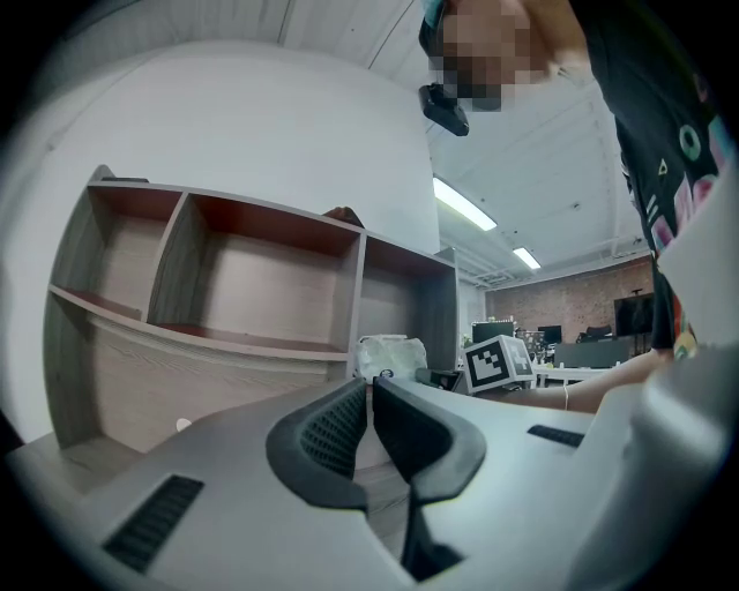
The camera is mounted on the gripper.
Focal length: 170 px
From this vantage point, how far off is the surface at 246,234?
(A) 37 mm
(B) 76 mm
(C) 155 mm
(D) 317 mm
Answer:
(D) 317 mm
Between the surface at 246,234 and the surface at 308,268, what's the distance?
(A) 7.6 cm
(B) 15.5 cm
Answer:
(B) 15.5 cm
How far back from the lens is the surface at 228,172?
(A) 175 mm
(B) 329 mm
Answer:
(B) 329 mm
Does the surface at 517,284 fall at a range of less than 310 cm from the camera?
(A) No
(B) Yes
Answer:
(A) No
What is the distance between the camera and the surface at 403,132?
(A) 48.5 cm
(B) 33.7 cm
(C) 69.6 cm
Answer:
(C) 69.6 cm
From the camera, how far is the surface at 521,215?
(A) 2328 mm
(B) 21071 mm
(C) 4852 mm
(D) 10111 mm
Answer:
(A) 2328 mm
